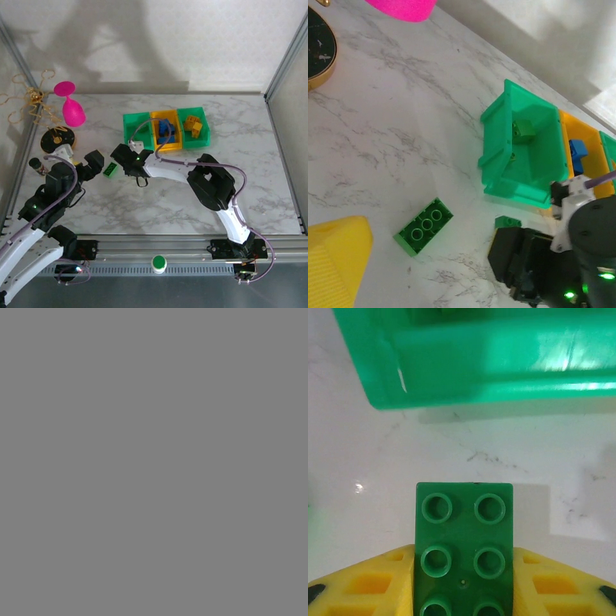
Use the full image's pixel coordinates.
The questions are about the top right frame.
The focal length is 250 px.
Sideways move to line up with the light green lego located at <423, 226>, please. In m, please. Count right as positive.
-0.085

How far off are the gripper fingertips from the green brick located at <523, 131>? In m, please.
0.361

What depth would a depth sensor at the camera report for the light green lego located at <423, 226>? In m, please.
0.289

